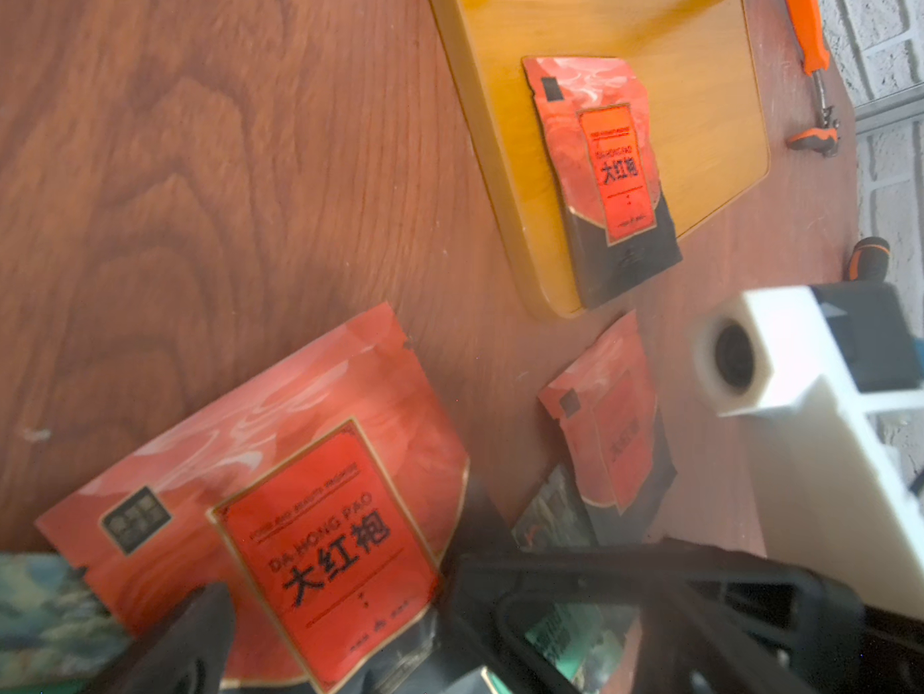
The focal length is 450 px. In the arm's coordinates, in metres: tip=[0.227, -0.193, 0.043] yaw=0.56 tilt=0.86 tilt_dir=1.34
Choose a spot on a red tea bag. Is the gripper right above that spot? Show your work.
Red tea bag: pixel (590, 93)
Spot straight below the gripper: (379, 560)
Gap right in the picture ≈ 0.091 m
Gap up in the picture ≈ 0.152 m
Picture right, in the arm's axes = (cos(yaw), sin(yaw)) = (cos(0.56), sin(0.56)) = (0.847, 0.531)
Picture up, in the arm's axes = (-sin(yaw), cos(yaw)) = (-0.531, 0.847)
Move = gap right × picture right + gap up × picture up = 0.091 × (0.847, 0.531) + 0.152 × (-0.531, 0.847) = (-0.004, 0.177) m
Target = tip + move = (0.227, -0.193) + (-0.004, 0.177) = (0.223, -0.016) m
Distance to move = √((-0.004)² + 0.177²) = 0.177 m
Lined up (within 0.02 m)? 0.177 ≥ 0.02, so no
